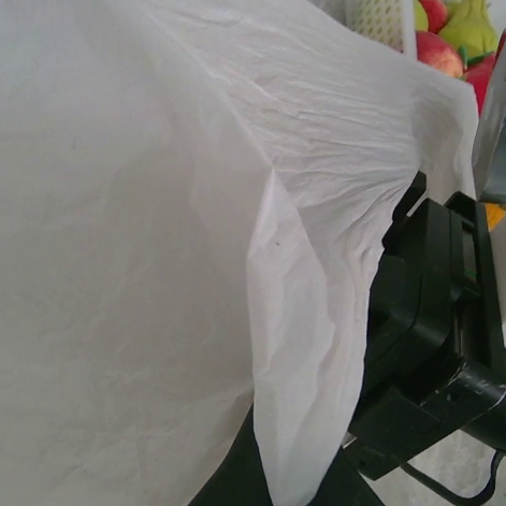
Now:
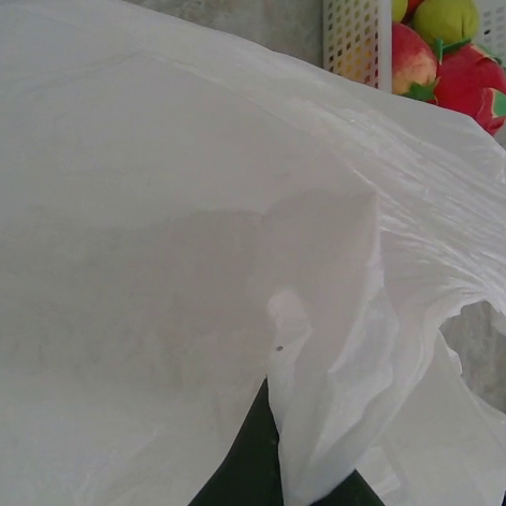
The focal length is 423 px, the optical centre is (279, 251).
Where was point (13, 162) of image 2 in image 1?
[47, 138]
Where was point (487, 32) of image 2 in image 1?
out of view
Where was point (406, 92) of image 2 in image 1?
hidden
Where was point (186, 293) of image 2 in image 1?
[212, 278]
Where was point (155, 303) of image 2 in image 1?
[180, 287]
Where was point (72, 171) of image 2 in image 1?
[103, 150]
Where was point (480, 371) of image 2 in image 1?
out of view
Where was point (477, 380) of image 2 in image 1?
out of view
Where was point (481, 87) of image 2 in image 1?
out of view
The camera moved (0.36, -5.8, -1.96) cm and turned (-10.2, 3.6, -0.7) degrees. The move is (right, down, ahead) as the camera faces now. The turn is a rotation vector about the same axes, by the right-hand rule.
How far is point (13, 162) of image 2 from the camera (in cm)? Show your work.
Same point in image 1: (47, 138)
Lens distortion: small
Corrected for the turn = (47, 138) rotated by (10.2, -3.6, 0.7) degrees = (-5, 42)
Shift in y = 42 - 162 = -120 px
Pixels from centre = 42 - 251 = -209 px
Depth = (focal length · move down - pixels from centre · move ahead) / shift = (423 · (-5.8) - (-209) · (-1.96)) / (-120) = (-2453.4 - 409.64) / (-120) = -2863.04 / (-120) = 23.9 cm
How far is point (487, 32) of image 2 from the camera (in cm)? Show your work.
Same point in image 1: out of view, so can't triangulate
Depth ≈ 48.5 cm
